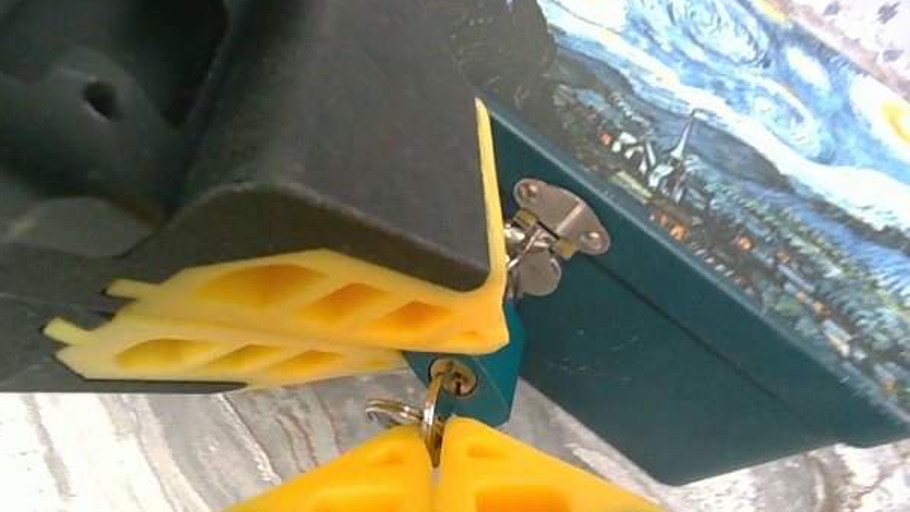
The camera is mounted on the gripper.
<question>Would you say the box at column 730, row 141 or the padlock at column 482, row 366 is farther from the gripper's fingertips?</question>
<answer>box</answer>
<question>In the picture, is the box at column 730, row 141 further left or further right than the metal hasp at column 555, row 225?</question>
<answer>right</answer>
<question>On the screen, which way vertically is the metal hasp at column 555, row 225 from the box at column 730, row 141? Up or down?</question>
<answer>down</answer>
